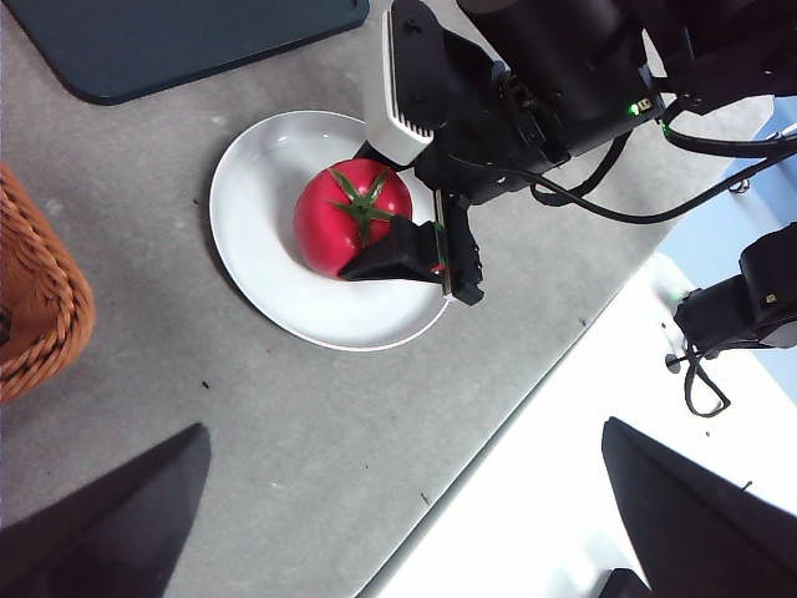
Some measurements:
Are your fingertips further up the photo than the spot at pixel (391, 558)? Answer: Yes
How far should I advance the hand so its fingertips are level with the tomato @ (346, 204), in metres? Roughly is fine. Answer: Approximately 0.25m
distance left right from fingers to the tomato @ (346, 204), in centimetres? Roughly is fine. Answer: Left by 4cm
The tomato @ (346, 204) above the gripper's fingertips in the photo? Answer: Yes
